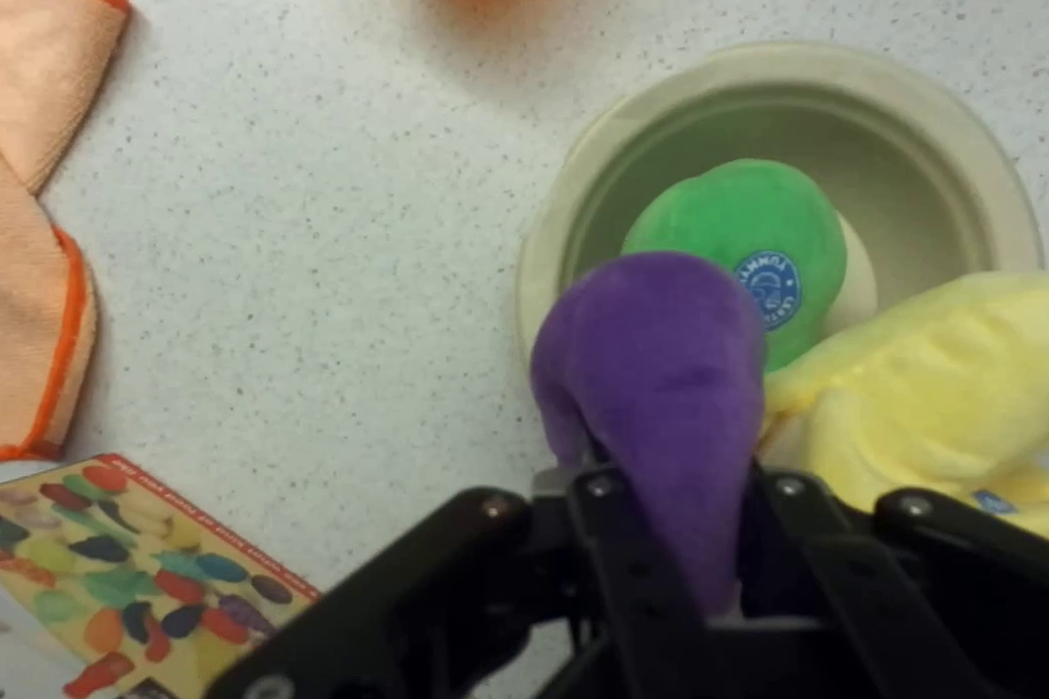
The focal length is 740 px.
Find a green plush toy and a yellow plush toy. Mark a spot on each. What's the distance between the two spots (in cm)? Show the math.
Green plush toy: at (745, 215), depth ≈ 19.8 cm
Yellow plush toy: at (925, 401), depth ≈ 17.1 cm
Difference across the image ≈ 5.9 cm
Depth difference = 19.8 - 17.1 = 2.7 cm
Total distance = sqrt(difference across the image^2 + depth difference^2) = sqrt(5.9^2 + 2.7^2) = 6.5 cm
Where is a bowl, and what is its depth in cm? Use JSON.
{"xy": [817, 107], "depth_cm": 22.1}
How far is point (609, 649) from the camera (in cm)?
8.5
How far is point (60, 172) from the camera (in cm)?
28.1
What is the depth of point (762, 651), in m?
0.091
